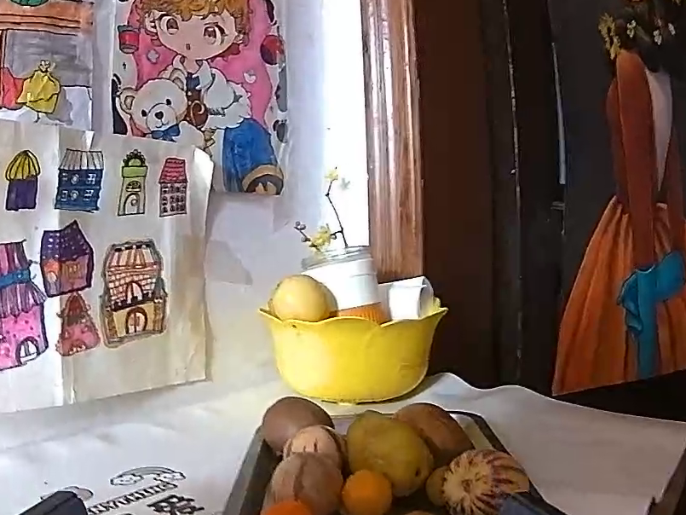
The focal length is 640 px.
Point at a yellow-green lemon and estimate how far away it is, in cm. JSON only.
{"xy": [389, 451], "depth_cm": 42.3}
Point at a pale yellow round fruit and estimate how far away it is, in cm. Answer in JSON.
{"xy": [303, 298], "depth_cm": 63.2}
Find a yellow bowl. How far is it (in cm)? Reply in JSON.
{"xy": [346, 357], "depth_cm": 63.8}
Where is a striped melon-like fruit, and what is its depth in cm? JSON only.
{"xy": [482, 485], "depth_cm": 35.7}
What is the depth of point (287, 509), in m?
0.368
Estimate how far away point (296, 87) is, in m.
0.776
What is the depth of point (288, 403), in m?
0.530
